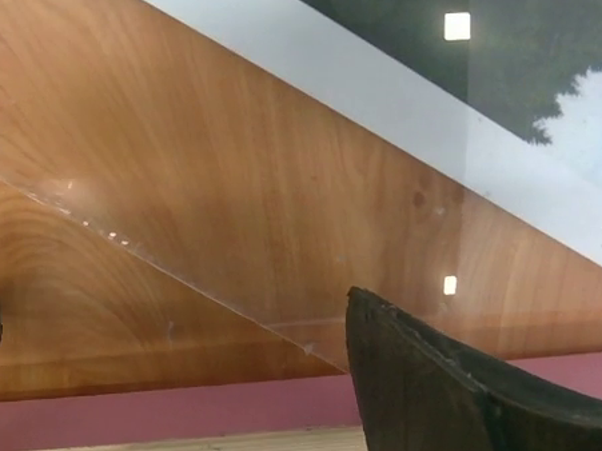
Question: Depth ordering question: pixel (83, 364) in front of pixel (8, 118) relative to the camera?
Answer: No

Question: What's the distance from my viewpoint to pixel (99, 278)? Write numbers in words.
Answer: Fourteen centimetres

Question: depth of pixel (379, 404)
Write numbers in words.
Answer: Twelve centimetres

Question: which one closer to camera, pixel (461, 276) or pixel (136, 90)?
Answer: Pixel (136, 90)

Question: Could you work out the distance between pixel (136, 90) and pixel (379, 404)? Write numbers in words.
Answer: Nine centimetres

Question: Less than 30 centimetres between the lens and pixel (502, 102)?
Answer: Yes

